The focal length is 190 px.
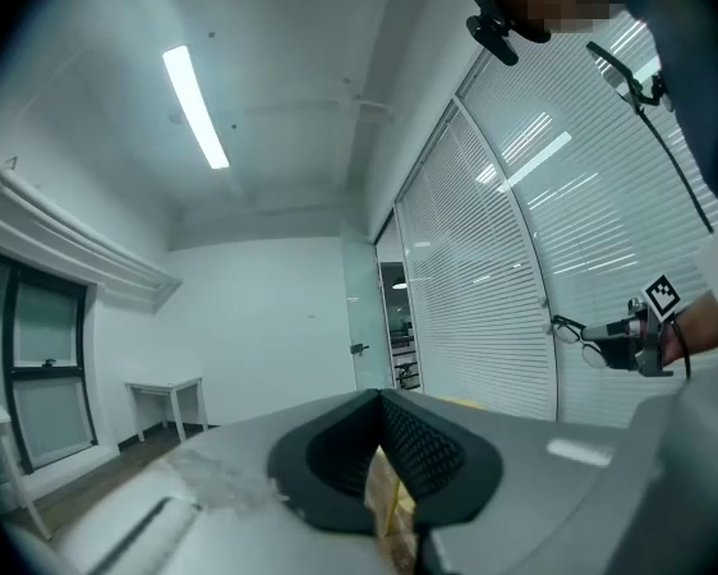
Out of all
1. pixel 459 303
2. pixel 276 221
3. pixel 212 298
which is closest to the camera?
pixel 459 303

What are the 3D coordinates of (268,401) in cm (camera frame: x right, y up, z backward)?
(-111.2, -138.8, -204.4)

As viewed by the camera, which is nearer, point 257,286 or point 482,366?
point 482,366

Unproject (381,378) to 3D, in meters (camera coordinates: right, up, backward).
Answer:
(0.236, -0.999, -1.971)

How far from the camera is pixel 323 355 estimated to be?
229.1cm

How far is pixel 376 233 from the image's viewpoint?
2360 mm

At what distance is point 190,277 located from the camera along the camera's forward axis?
2187 mm

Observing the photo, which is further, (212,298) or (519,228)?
(212,298)

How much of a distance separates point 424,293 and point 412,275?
0.757ft

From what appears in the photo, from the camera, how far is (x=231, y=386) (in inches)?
78.72

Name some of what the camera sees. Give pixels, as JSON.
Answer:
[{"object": "glasses", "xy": [569, 331]}]

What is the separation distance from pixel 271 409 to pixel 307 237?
229.0 cm

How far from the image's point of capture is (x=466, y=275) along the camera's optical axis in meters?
0.972

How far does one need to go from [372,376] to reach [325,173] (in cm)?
280.5

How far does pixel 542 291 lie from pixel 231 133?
2981mm

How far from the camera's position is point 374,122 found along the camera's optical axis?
168.0 cm

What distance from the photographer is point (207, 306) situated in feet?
7.089

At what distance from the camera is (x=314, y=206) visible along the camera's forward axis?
110.62 inches
